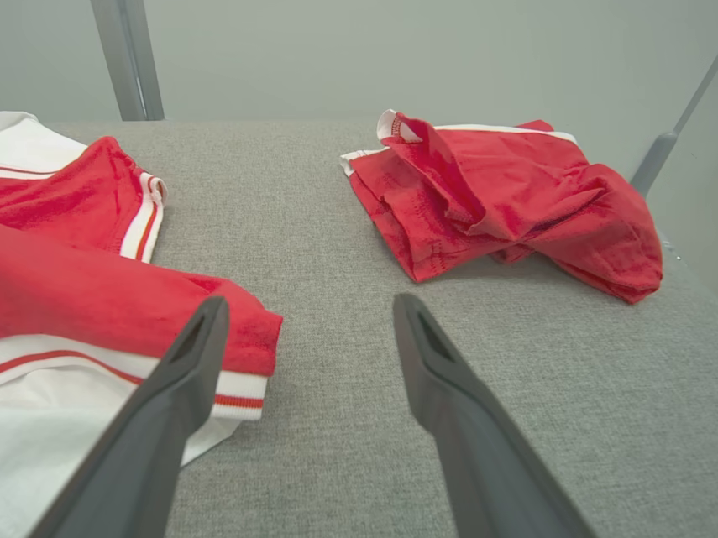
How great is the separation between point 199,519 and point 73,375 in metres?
0.082

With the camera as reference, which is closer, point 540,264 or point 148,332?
point 148,332

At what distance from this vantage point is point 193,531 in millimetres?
142

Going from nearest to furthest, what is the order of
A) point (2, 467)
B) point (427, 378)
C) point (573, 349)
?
point (427, 378), point (2, 467), point (573, 349)

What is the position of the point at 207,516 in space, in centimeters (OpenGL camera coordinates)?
(-5.6, -9.3, -14.6)

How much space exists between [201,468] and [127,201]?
0.165 m

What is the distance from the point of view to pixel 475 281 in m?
0.258

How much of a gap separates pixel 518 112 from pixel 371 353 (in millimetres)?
716

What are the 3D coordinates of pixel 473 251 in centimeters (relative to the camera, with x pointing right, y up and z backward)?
(6.3, 1.0, -24.4)

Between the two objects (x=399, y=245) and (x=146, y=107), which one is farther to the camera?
(x=146, y=107)

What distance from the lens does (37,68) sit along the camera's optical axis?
551mm

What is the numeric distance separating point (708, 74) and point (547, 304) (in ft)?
2.810

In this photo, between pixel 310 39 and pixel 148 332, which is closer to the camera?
pixel 148 332

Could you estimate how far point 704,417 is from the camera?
0.722 ft

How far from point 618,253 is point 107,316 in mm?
265

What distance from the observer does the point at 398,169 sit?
0.994ft

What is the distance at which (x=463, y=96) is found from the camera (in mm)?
742

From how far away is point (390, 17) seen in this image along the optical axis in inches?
24.64

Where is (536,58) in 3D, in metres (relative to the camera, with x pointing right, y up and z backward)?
(0.287, 0.345, -0.724)

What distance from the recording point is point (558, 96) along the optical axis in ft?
2.579

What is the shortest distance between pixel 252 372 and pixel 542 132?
0.920 feet

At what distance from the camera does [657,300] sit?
0.911 feet

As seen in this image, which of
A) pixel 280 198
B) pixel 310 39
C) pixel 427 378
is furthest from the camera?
pixel 310 39
